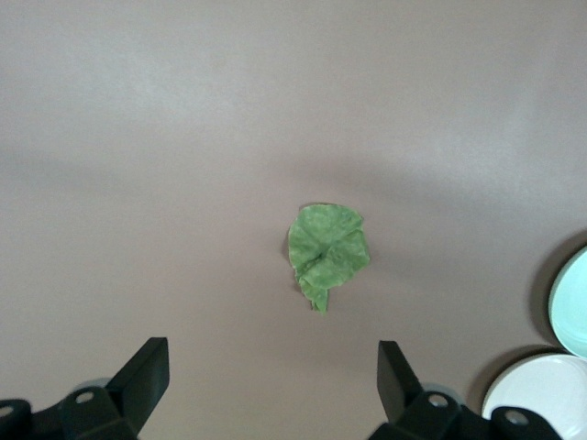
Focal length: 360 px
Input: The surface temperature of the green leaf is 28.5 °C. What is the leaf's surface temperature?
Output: The leaf's surface temperature is 28.5 °C.
Input: From where this photo was taken, how far away is the point at (288, 313)?
Output: 19.5 in
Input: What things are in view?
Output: A green leaf, a pale turquoise round dish, a white round dish and two black gripper fingers are in view on a plain grayish surface.
Input: Between the point at (287, 102) and the point at (48, 377), what's closest to the camera?
Output: the point at (287, 102)
Input: Depth-wise, which is further back, the point at (496, 313) or the point at (546, 33)?
Output: the point at (496, 313)
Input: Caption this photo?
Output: A robot gripper hovers over a single green leaf on a plain surface, with two round dishes off to the side.
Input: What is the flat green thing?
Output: It looks like a piece of leafy green, such as a lettuce leaf.
